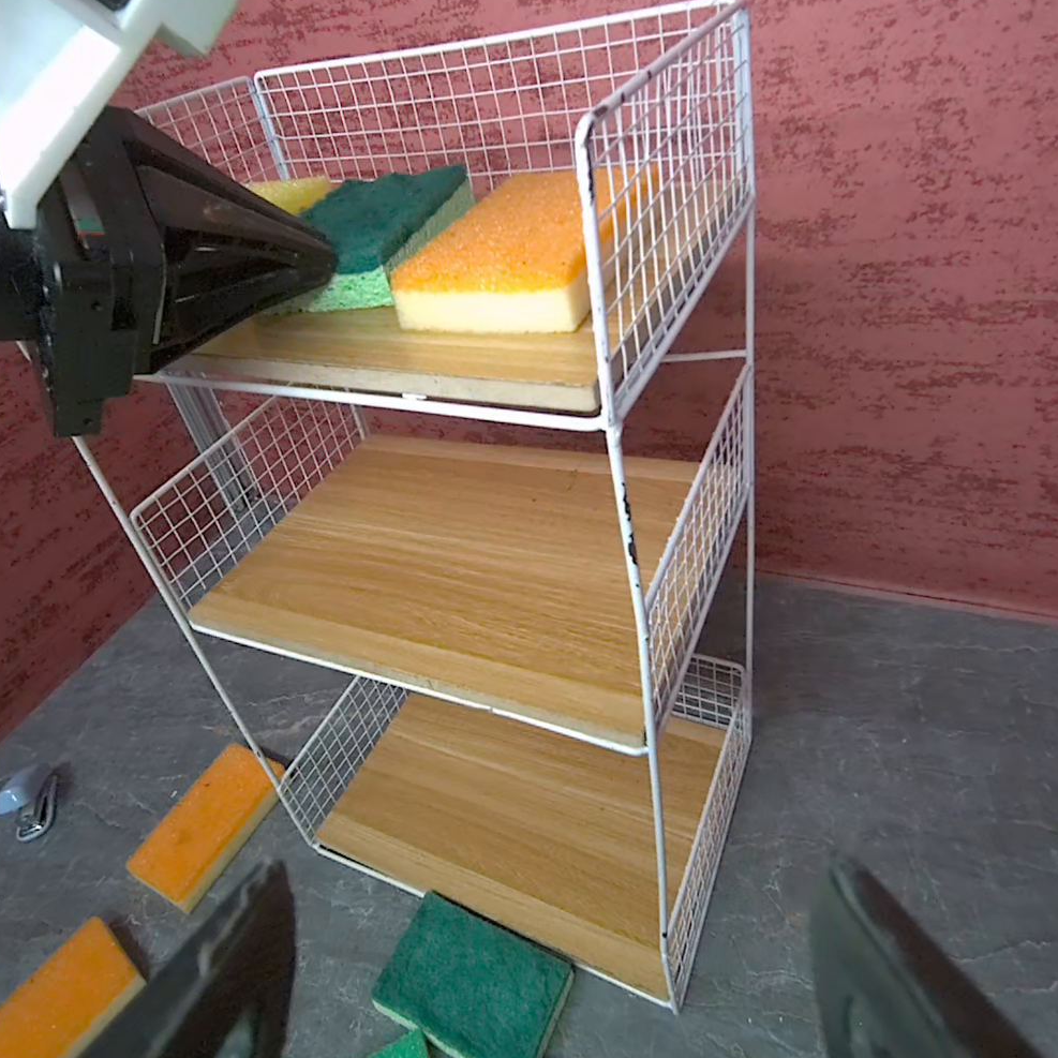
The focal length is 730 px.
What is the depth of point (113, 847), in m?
0.613
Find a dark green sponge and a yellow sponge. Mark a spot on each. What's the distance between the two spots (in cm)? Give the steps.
Dark green sponge: pixel (472, 984), depth ≈ 46.5 cm
Yellow sponge: pixel (222, 806), depth ≈ 60.2 cm
Gap in the image plane ≈ 22.6 cm
Depth gap = 60.2 − 46.5 = 13.7 cm
Total distance = √(gap in the image plane² + depth gap²) = √(22.6² + 13.7²) = 26.4 cm
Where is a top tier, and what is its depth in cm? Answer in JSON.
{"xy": [629, 91], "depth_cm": 19.9}
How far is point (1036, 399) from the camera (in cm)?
54.2
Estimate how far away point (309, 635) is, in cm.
39.9
